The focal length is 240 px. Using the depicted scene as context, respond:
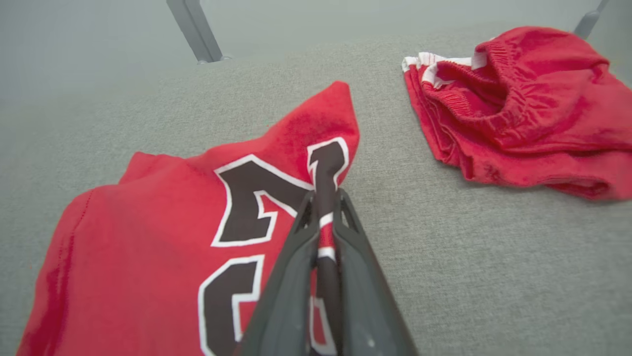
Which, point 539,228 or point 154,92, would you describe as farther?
point 154,92

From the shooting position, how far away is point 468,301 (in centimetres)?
13.5

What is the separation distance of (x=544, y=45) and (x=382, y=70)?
0.142 metres

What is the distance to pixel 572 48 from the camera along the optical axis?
20.1 cm

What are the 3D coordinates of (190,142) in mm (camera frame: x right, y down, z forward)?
(-121, -32, 236)

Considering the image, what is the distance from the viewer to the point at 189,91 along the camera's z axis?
0.299 metres

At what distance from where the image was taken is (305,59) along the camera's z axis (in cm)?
31.1

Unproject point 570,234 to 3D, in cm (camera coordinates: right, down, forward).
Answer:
(16.1, 3.7, 14.7)

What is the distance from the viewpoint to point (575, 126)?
15.9cm

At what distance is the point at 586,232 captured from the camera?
14.6cm

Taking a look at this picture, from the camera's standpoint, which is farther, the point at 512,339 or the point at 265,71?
the point at 265,71

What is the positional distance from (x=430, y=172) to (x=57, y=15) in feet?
2.900

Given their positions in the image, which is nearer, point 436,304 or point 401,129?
point 436,304

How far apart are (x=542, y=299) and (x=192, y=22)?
0.757 metres

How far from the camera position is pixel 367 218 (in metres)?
0.168

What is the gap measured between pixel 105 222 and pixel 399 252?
209 mm

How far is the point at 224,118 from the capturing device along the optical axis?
0.823 feet

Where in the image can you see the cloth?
[163, 238]
